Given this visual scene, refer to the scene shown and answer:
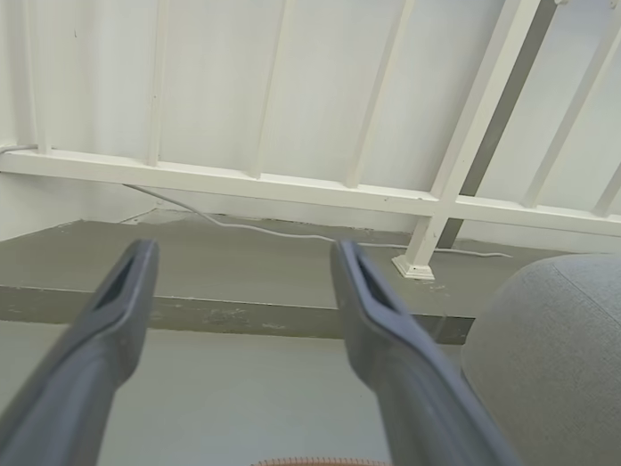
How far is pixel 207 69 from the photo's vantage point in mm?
905

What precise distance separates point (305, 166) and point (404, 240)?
1.023 ft

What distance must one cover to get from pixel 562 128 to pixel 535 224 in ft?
0.646

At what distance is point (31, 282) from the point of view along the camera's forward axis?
2.157ft

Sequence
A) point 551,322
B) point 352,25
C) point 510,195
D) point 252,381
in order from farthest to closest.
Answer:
point 510,195 → point 352,25 → point 252,381 → point 551,322

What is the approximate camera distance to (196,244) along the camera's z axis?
0.899 m

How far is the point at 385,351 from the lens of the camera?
83 millimetres

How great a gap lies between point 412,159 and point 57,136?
0.817 metres

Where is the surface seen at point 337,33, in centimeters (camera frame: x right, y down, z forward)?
(5.4, -42.2, 93.5)

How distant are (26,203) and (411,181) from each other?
0.899 meters

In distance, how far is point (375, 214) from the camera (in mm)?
1146

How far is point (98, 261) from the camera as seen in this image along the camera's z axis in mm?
759

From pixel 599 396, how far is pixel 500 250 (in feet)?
2.439

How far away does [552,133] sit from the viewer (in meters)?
1.121

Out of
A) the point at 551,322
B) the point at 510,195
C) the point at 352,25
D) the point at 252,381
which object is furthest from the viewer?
the point at 510,195

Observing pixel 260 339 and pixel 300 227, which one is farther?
pixel 300 227

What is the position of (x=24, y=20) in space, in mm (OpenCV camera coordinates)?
(-430, -327, 584)

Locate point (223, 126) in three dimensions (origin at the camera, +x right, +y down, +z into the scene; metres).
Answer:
(-0.199, -0.244, 0.977)

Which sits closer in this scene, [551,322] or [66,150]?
[551,322]

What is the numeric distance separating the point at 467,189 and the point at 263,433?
2.607 ft

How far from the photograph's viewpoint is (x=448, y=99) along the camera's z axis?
1.085 metres

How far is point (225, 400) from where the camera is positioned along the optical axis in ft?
2.169
